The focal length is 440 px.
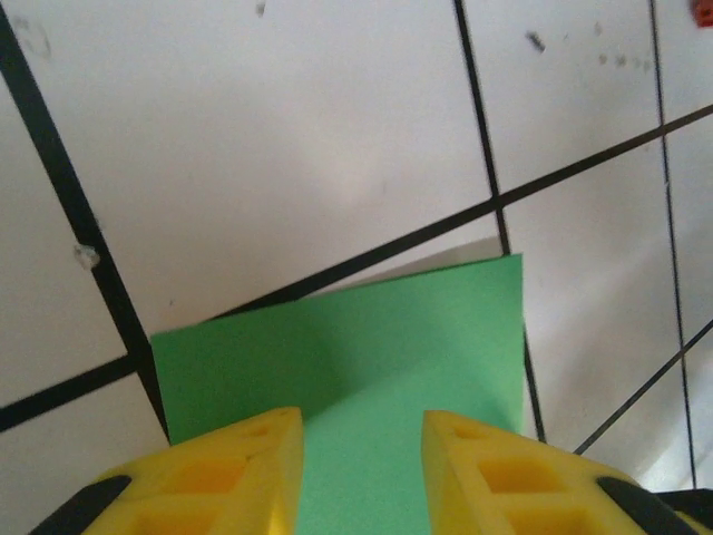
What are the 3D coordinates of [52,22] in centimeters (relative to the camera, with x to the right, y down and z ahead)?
(-4.9, -4.0, 7.1)

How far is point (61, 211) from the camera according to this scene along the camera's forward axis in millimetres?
73

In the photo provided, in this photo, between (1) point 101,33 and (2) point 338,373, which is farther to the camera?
(2) point 338,373

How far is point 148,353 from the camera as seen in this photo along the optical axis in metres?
0.082

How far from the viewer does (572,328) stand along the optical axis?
15.3 cm

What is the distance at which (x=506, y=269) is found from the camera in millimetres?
129

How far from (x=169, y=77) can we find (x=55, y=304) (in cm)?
4.5

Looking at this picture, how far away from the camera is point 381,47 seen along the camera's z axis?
0.338 feet

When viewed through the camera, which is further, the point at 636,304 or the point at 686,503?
the point at 636,304

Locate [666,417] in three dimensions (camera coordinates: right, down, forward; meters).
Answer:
(0.141, 0.067, 0.197)

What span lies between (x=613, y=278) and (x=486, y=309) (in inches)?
2.74

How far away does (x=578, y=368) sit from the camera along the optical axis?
0.514 feet

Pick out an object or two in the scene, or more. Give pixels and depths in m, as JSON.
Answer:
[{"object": "paper", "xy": [368, 334], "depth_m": 0.107}]

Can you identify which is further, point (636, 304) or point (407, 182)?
point (636, 304)

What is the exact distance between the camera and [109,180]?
0.252 ft

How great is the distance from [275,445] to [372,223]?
0.055m

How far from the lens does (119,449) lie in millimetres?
81

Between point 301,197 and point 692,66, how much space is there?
187 millimetres
